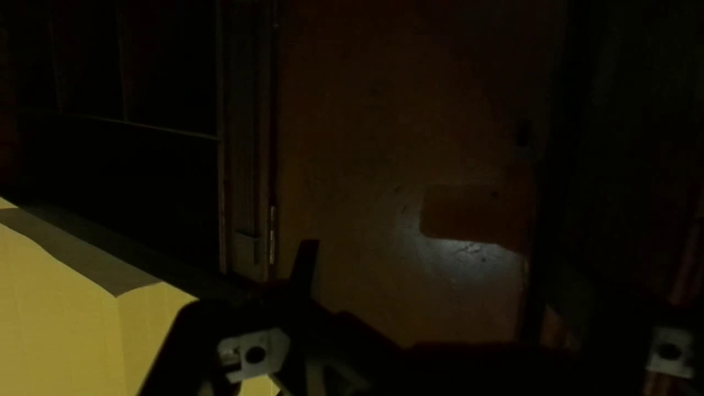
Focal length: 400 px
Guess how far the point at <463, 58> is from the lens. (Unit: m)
0.167 metres.
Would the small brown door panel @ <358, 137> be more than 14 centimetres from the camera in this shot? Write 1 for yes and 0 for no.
1
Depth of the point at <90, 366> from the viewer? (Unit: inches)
40.5 inches.
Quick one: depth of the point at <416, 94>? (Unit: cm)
18.1 centimetres.
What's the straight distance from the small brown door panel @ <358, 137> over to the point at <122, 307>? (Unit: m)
1.087 metres.
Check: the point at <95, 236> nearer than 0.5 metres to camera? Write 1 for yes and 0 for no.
1
